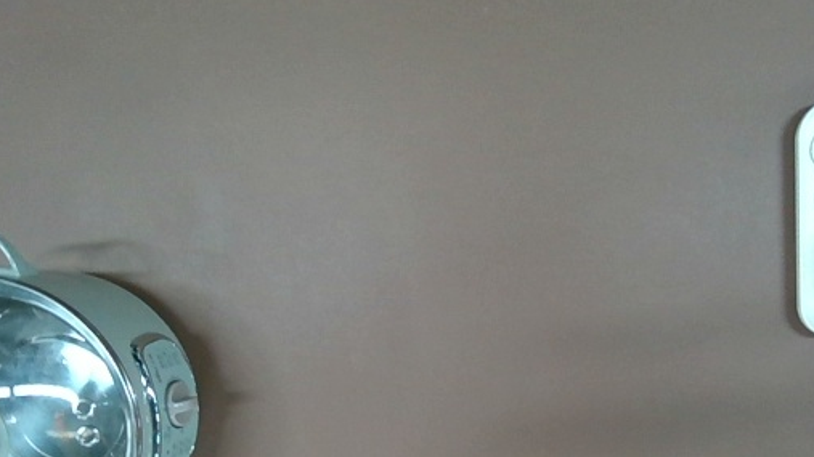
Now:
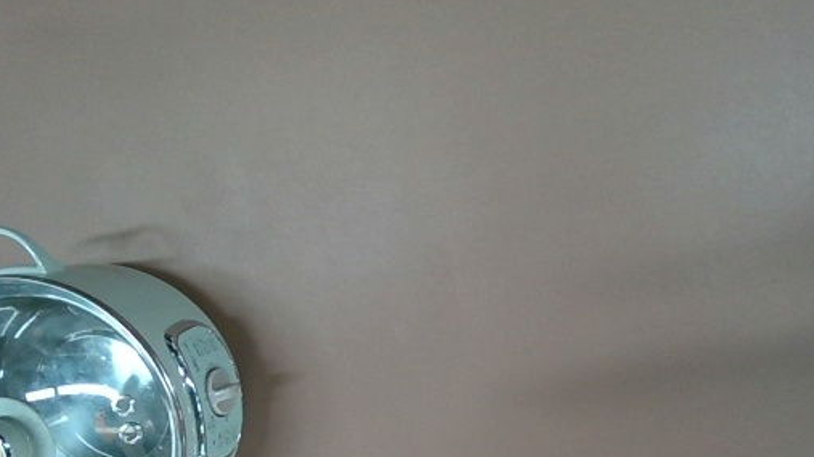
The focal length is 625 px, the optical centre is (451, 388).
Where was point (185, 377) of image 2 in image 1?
[147, 387]
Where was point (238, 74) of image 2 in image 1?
[225, 110]
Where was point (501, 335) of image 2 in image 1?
[451, 373]
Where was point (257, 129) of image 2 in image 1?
[238, 161]
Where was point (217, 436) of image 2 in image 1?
[171, 447]
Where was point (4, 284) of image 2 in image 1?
out of view
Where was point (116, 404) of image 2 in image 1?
[77, 407]
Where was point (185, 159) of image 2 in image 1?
[166, 182]
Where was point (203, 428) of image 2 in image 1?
[158, 438]
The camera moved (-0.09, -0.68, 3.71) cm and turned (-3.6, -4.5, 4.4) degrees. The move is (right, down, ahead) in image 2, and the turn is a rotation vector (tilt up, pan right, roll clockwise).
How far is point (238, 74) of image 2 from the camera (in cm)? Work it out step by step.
Match in image 1: (225, 110)
Lens distortion: small
With the camera's turn undone = (225, 110) rotated by (3.6, 4.5, -4.4) degrees = (251, 86)
Parallax in x = 251 - 238 = 13 px
Pixels from centre = 251 - 451 = -200 px
Depth = (focal length * move right - pixels from centre * move ahead) / parallax = (625 * (-0.09) - (-200) * 3.71) / 13 = (-56.25 - (-742)) / 13 = 685.75 / 13 = 52.8 cm
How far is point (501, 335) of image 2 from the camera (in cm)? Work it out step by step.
Match in image 1: (451, 373)
Lens distortion: small
With the camera's turn undone = (451, 373) rotated by (3.6, 4.5, -4.4) degrees = (498, 332)
Parallax in x = 498 - 501 = -3 px, too small to triangulate
Depth by eye ~ 57.4 cm
